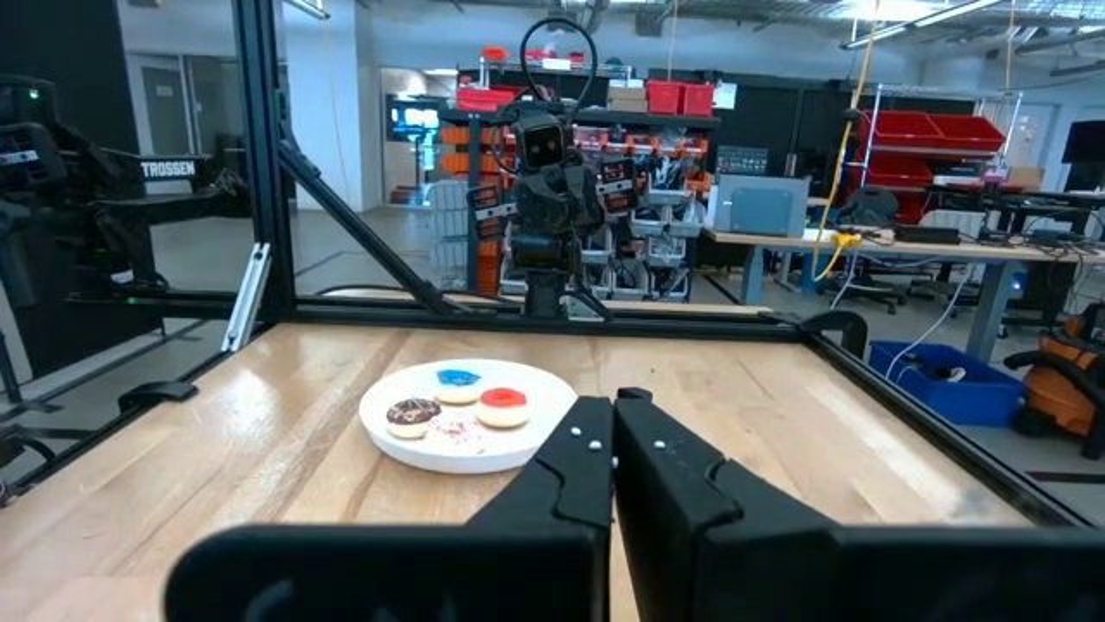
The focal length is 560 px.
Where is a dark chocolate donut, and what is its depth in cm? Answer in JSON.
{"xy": [411, 412], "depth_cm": 48.4}
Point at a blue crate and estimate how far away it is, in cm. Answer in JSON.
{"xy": [976, 399], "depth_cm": 217.1}
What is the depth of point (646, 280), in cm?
226.8
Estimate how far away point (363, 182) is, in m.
4.72
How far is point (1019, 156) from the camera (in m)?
4.34
